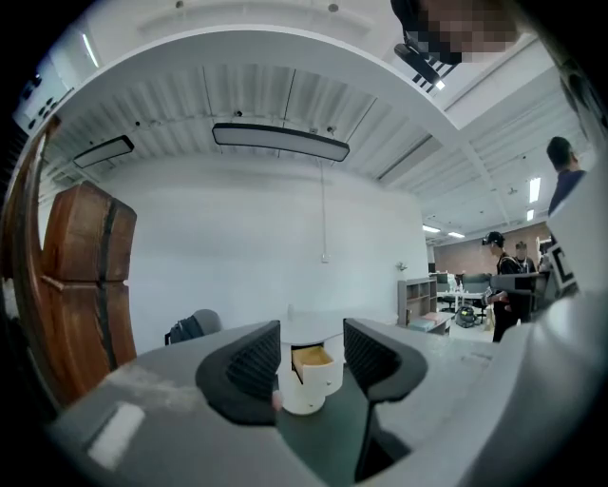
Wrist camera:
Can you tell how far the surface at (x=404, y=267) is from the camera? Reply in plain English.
190 cm, roughly.

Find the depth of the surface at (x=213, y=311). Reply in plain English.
Around 111 cm.

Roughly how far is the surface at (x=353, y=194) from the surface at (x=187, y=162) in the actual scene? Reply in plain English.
roughly 214 cm

